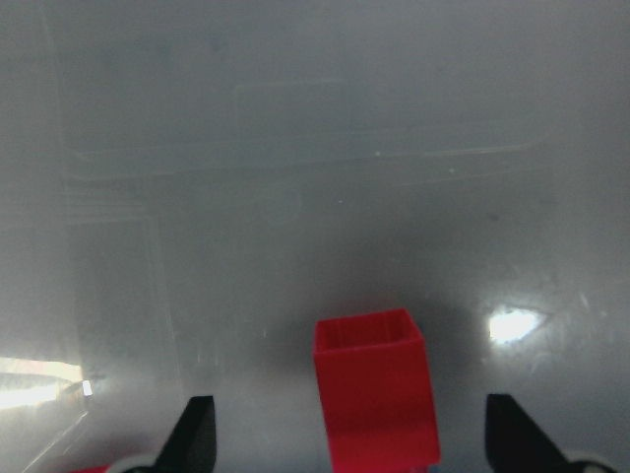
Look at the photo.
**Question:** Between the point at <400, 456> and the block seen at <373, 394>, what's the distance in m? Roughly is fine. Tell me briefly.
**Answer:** Around 0.02m, point to point.

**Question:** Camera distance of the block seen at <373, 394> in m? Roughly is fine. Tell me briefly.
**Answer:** Estimated at 0.12m.

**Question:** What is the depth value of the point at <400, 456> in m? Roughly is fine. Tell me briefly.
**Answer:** About 0.12m.

